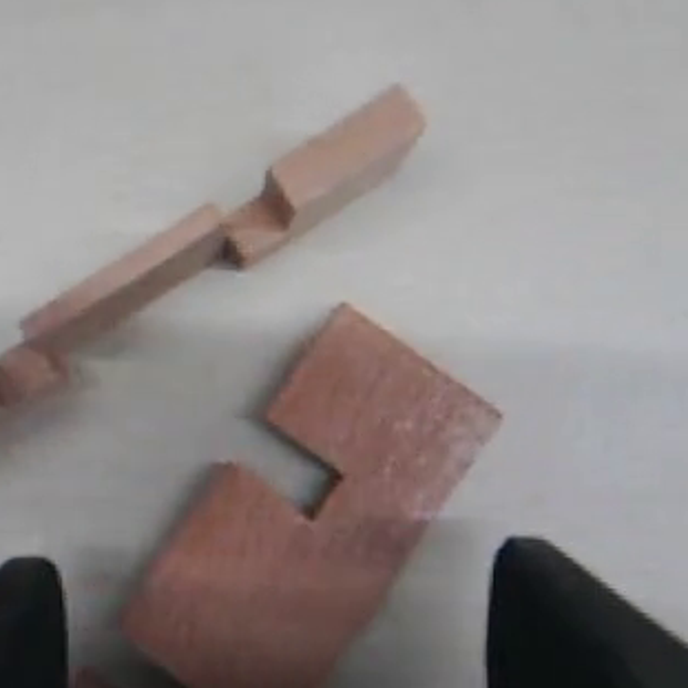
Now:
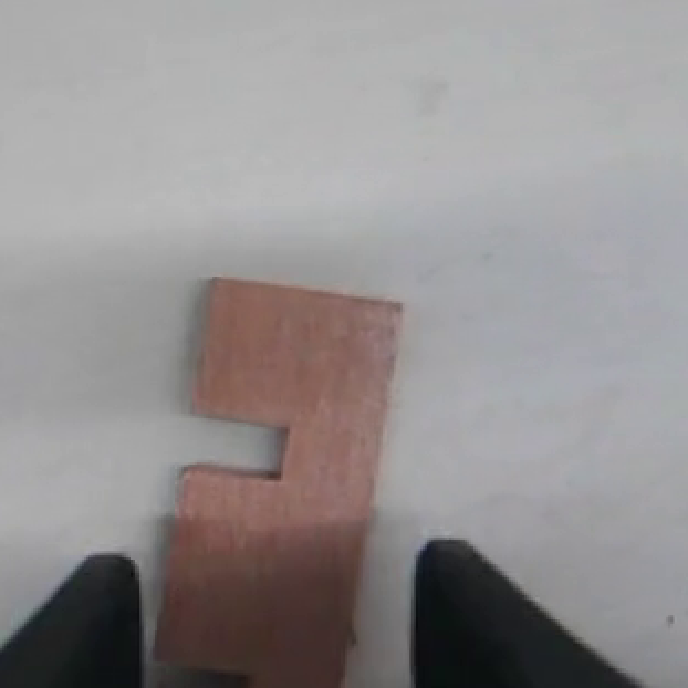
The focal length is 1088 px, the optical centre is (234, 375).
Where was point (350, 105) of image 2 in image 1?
out of view
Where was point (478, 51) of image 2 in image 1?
out of view
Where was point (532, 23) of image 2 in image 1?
out of view
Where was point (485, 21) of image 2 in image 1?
out of view
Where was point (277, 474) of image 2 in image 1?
moved
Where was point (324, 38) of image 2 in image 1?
out of view
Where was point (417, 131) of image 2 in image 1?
out of view
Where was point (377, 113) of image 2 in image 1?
out of view
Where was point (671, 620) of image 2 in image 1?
out of view
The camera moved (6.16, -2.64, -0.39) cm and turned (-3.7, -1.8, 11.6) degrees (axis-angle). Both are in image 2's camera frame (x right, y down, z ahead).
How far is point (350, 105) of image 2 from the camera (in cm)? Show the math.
In image 1: out of view, so can't triangulate
Estimated depth ~ 14.9 cm
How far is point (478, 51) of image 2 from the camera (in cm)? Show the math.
In image 1: out of view, so can't triangulate
Estimated depth ~ 14.9 cm
